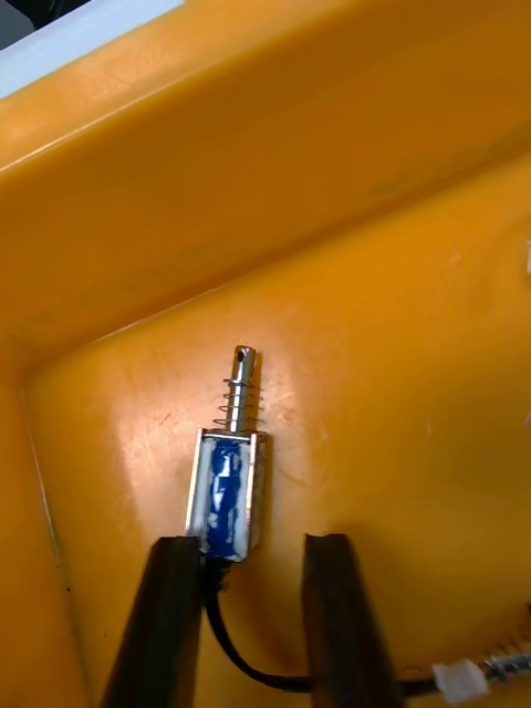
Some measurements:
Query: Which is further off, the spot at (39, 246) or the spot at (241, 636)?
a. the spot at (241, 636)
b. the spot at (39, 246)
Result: a
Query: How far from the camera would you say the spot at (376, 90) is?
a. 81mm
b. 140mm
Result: a
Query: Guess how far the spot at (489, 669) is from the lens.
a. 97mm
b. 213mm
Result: a
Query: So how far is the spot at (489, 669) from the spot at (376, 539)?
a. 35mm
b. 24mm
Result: a
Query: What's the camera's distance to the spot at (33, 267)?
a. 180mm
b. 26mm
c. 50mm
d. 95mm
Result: d
